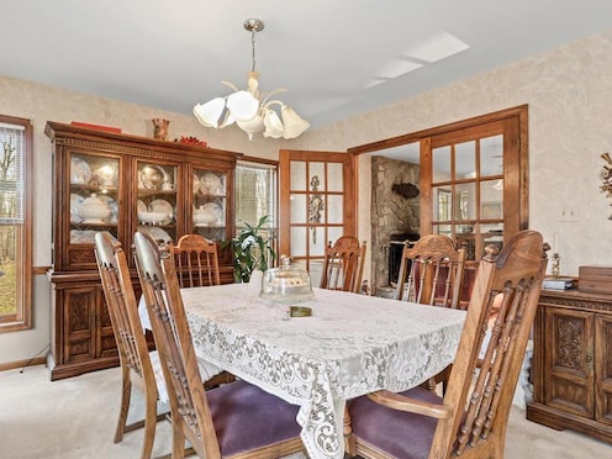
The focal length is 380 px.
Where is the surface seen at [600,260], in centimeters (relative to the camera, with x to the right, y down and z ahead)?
(190, 21, 261)

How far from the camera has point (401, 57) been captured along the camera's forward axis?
2930 mm

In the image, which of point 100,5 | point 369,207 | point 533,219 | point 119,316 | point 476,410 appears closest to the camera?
point 476,410

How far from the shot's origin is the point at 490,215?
10.6 ft

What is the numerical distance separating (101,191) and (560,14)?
3501mm

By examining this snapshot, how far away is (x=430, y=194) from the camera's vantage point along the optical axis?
11.8ft

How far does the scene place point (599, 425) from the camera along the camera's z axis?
216 cm

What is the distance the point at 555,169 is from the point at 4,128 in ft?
14.0

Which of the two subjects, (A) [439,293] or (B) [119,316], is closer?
(B) [119,316]

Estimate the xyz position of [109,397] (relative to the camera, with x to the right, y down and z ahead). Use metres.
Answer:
(-1.35, 1.15, 2.52)

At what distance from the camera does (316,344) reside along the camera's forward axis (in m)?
1.22

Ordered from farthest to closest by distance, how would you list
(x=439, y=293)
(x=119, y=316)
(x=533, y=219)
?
(x=439, y=293), (x=533, y=219), (x=119, y=316)

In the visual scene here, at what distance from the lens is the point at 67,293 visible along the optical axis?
2.88 meters

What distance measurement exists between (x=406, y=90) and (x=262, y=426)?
319cm

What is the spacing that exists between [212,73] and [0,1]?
1.38m

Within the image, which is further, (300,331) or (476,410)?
(300,331)

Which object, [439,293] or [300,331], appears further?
[439,293]

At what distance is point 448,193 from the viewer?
3498 millimetres

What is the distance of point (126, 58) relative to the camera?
9.04 ft

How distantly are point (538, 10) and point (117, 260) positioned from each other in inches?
105

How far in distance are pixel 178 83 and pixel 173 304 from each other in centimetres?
268

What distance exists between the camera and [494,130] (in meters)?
3.19

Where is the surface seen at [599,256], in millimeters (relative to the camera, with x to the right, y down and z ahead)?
(1900, 175, 2625)
